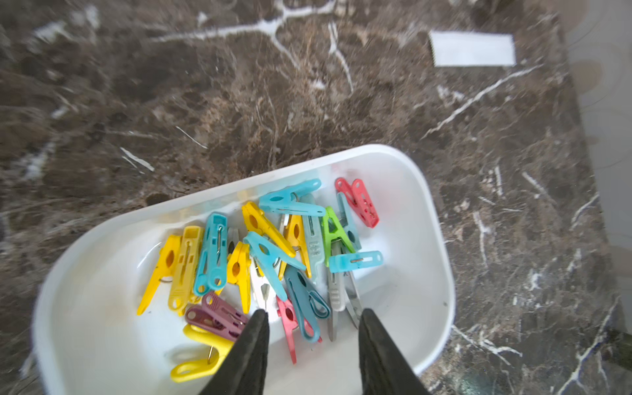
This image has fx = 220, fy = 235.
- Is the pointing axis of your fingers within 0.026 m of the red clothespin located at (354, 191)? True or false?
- false
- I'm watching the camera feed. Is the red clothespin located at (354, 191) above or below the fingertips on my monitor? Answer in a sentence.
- In the picture, the red clothespin located at (354, 191) is above the fingertips.
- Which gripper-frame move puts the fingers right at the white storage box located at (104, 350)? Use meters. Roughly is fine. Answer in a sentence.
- Relative to the jaws and in their own frame, the white storage box located at (104, 350) is 0.12 m to the left, 0.04 m down and 0.01 m forward.
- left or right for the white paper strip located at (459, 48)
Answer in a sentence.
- From the hand's current position, the white paper strip located at (459, 48) is to the right.
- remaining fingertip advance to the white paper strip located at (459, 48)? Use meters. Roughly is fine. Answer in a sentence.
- Along the gripper's pointing direction, the white paper strip located at (459, 48) lies ahead of the fingertips by 0.28 m.
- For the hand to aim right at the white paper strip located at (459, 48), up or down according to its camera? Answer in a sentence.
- To face the white paper strip located at (459, 48) head-on, the arm should shift in its camera frame up.
